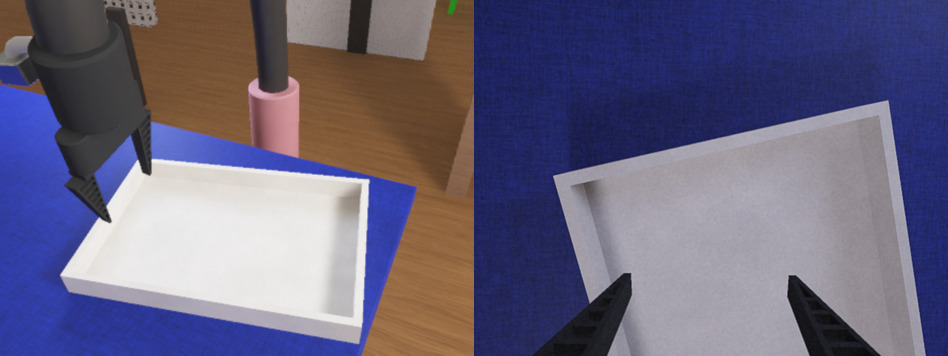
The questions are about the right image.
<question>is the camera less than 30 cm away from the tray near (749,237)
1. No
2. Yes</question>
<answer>2</answer>
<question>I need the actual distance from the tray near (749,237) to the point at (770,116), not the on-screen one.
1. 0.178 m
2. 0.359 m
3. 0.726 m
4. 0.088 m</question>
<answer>4</answer>
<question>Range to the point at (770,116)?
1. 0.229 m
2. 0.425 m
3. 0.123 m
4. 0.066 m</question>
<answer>1</answer>
